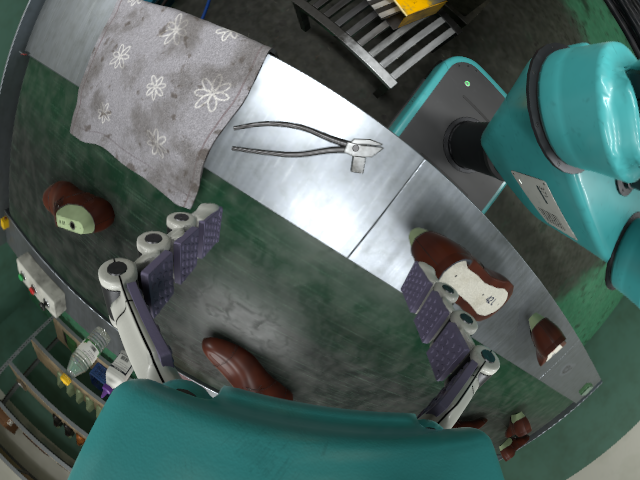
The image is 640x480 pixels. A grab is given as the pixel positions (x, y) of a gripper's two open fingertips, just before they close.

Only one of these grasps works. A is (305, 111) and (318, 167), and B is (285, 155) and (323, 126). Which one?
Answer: A

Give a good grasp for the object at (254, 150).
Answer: [[300, 164], [308, 117]]

